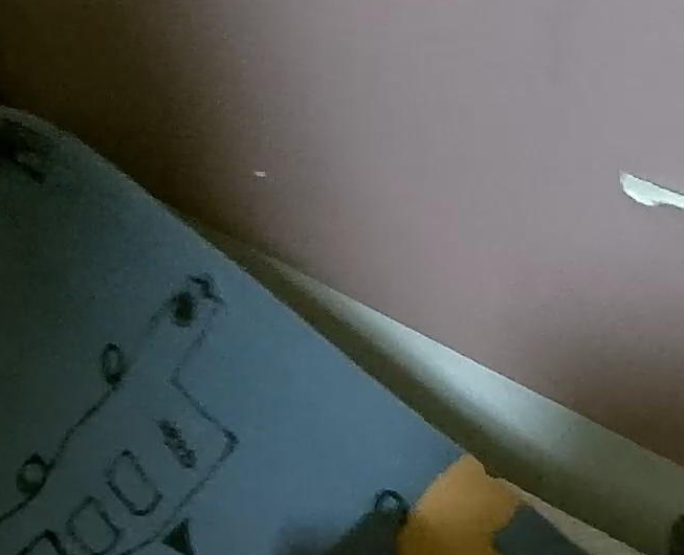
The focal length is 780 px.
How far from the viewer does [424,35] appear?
0.599 feet

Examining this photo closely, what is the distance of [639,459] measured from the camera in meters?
0.19

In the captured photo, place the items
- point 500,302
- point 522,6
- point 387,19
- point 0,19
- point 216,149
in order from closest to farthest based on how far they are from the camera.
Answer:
point 522,6 → point 387,19 → point 500,302 → point 216,149 → point 0,19

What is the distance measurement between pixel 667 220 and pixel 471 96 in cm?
5.5

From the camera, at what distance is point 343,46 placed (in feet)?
0.66

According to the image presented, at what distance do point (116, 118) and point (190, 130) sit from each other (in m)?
0.04

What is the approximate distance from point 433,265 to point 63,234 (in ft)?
0.39

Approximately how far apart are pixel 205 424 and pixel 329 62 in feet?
0.33

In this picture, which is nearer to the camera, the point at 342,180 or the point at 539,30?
the point at 539,30

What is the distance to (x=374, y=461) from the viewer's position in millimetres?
190

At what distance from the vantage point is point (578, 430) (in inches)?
7.96

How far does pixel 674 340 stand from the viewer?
0.18 metres

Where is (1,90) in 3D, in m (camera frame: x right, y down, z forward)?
(-0.167, -0.089, 0.345)

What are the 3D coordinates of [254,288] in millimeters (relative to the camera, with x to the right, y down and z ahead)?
(-26, 3, 227)

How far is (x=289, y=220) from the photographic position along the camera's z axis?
0.25 m

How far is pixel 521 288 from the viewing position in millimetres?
203

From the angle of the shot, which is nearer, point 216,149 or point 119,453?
point 119,453

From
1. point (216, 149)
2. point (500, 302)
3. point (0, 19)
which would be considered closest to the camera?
point (500, 302)

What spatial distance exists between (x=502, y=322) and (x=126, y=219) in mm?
122

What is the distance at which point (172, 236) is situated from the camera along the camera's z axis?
24.0 centimetres

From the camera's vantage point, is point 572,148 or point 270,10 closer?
point 572,148

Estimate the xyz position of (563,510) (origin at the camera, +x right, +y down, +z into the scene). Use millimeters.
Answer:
(54, 59, 186)

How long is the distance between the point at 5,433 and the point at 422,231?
129 mm
